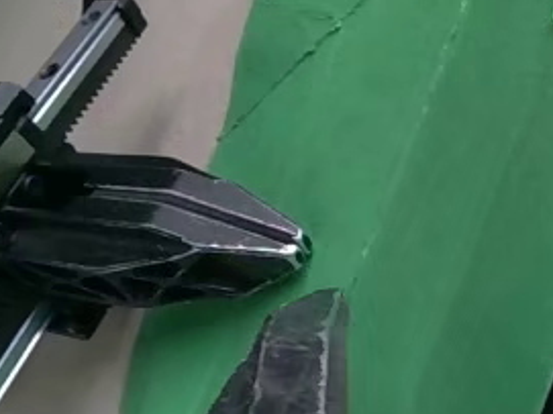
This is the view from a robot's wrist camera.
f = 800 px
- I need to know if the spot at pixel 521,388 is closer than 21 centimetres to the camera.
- Yes
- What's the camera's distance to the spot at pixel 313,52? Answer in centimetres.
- Roughly 18 centimetres
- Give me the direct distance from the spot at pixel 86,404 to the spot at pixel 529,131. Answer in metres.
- Roughly 0.16 metres
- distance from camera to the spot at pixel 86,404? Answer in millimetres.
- Roughly 219 millimetres
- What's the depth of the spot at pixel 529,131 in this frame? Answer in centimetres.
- Roughly 10 centimetres
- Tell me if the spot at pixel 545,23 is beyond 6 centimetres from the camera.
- Yes
